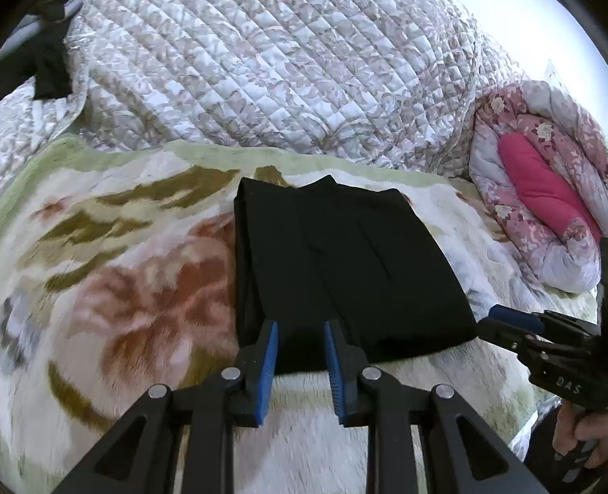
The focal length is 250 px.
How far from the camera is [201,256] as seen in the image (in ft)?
0.666

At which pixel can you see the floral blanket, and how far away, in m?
(124, 287), 0.170 m

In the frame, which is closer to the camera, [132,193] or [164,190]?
[132,193]

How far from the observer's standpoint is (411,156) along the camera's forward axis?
47.0 centimetres

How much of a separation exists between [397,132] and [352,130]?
0.105 metres

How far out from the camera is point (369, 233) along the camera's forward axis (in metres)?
0.234

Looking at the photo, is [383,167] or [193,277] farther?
[383,167]

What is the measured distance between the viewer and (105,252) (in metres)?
0.172

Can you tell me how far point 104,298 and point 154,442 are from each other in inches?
6.67

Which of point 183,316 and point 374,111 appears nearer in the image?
point 183,316

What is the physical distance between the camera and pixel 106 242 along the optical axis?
0.177 m

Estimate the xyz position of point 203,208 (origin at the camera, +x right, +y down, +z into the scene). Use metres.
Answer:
(-0.114, -0.044, 0.260)

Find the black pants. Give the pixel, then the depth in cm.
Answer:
[343,267], 19.3 cm

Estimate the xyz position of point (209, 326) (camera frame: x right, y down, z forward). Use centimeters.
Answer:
(-6.7, 5.5, 15.8)

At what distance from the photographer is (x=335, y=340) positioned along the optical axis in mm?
99

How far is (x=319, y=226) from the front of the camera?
225mm

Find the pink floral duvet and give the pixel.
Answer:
[542, 180]

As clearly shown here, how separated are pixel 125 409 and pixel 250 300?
120mm

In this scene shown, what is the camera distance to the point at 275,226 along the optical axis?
0.668ft

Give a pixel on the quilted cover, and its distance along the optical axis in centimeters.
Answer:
[283,68], 33.6 centimeters

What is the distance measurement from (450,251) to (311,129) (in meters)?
0.295
